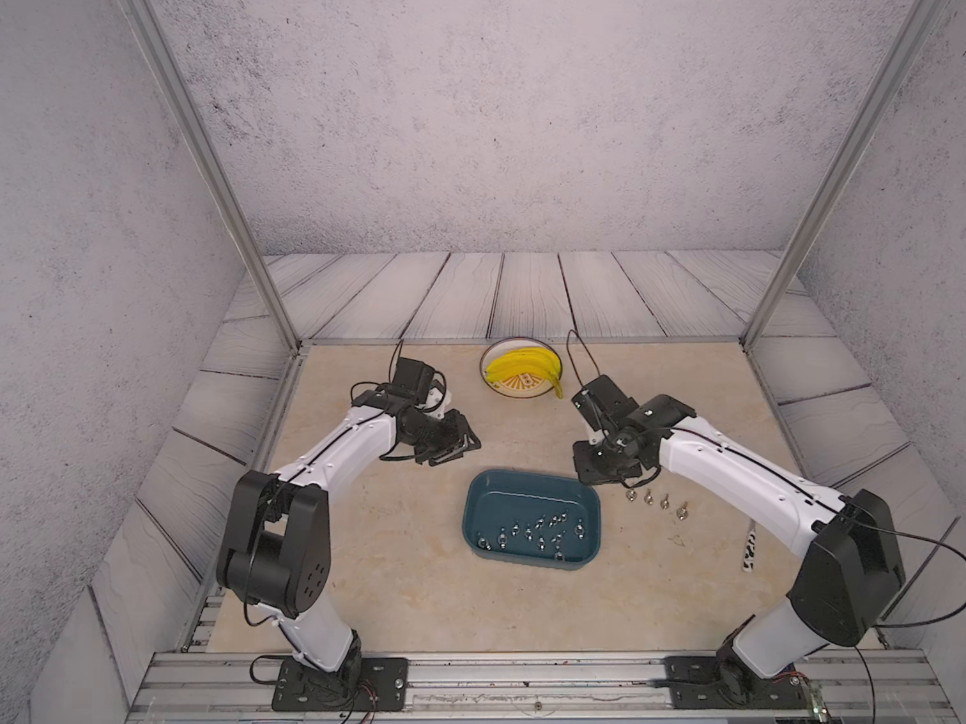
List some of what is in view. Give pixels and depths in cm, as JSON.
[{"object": "aluminium mounting rail", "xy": [841, 687], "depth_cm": 75.3}, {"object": "round patterned plate", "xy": [517, 386], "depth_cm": 113.4}, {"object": "yellow banana bunch", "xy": [541, 362], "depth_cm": 111.8}]
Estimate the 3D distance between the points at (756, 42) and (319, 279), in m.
0.958
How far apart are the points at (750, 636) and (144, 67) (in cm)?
121.2
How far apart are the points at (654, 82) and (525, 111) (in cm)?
22.4
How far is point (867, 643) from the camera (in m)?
0.795
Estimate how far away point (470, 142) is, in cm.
89.9
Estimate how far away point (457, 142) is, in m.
0.902
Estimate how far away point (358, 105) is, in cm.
85.5
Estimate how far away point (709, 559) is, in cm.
88.0
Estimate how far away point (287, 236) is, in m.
1.046
